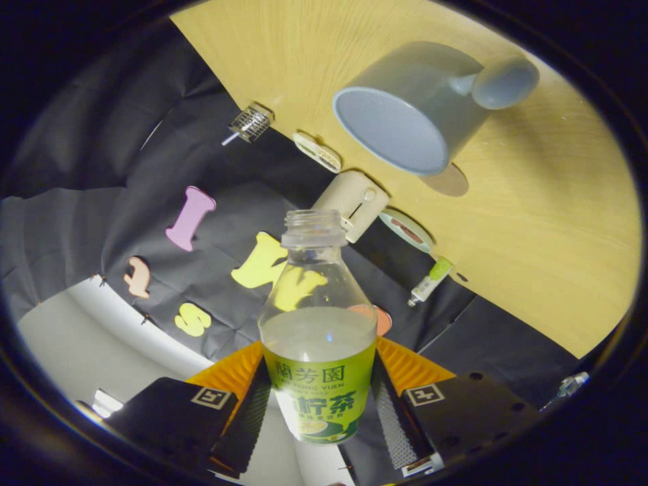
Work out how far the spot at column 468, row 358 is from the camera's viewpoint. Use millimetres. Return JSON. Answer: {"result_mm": 718}
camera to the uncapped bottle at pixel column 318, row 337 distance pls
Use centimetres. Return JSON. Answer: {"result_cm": 7.9}
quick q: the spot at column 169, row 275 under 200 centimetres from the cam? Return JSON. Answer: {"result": true}
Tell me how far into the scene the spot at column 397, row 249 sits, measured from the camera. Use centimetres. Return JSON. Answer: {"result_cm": 84.8}
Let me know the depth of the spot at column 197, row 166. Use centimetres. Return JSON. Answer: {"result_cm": 69.4}
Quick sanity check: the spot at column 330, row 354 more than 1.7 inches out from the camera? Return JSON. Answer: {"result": true}
